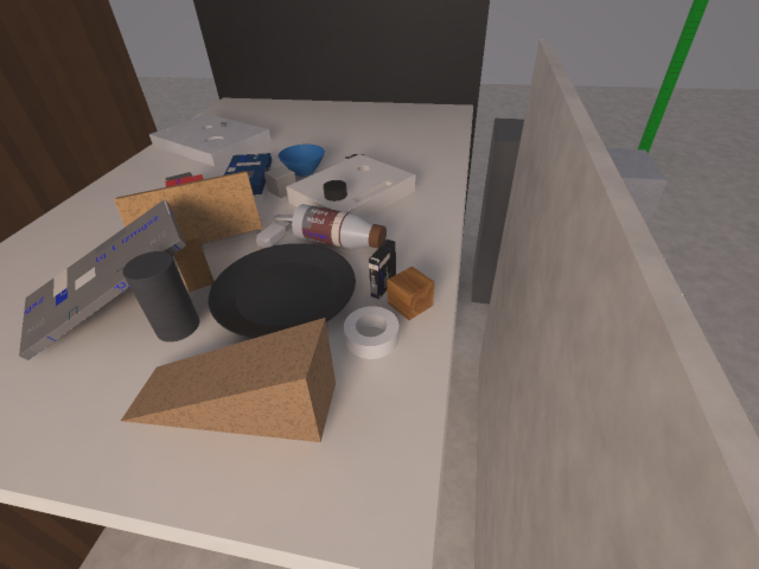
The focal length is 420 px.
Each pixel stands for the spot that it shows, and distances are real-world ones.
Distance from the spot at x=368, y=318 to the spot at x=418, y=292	59 millimeters
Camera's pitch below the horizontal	40 degrees
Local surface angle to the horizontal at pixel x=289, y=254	21 degrees
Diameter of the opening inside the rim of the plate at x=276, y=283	163 millimeters
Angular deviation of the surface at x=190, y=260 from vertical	0 degrees
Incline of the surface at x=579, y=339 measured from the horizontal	90 degrees
